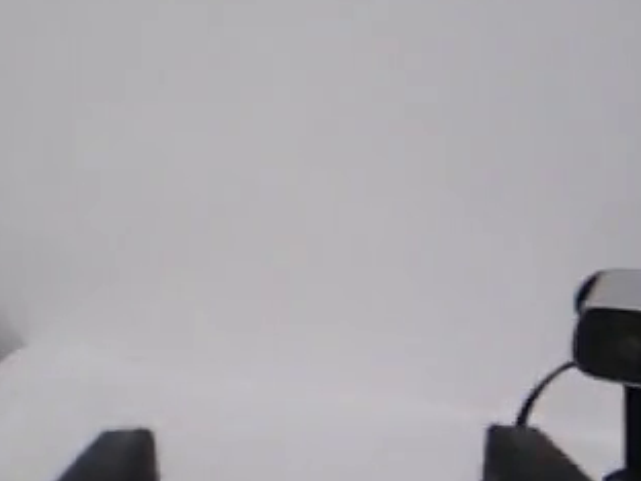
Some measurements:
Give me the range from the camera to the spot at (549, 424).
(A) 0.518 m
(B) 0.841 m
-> B
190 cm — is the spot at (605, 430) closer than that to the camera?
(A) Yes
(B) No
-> A
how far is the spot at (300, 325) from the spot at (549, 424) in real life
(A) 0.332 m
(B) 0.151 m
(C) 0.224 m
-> C
